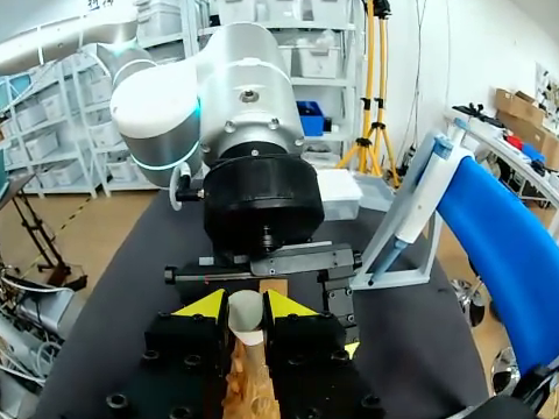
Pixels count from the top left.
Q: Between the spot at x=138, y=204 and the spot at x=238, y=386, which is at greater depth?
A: the spot at x=138, y=204
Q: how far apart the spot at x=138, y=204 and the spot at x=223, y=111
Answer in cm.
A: 216 cm
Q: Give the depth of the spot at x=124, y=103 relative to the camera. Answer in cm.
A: 20 cm
